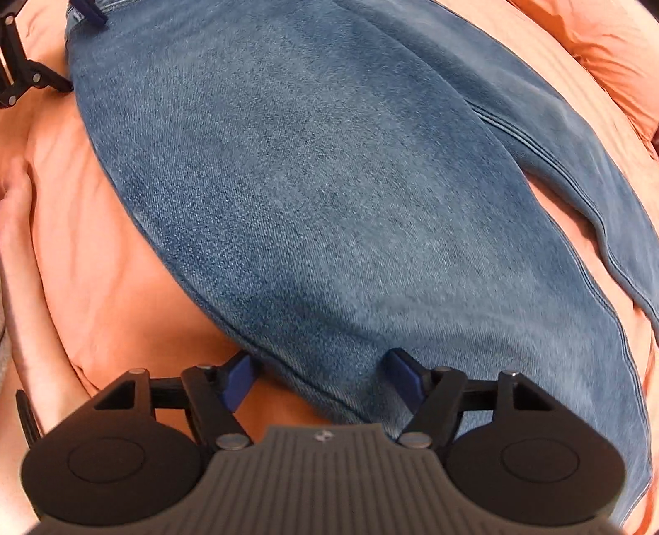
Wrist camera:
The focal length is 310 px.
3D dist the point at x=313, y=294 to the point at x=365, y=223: 4 centimeters
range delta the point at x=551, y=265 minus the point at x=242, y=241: 4 centimeters
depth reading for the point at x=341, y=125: 15 centimeters
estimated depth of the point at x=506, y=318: 15 centimeters
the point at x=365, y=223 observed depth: 15 centimeters
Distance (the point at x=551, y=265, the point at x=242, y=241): 19 centimeters
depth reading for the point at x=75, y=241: 12 centimeters
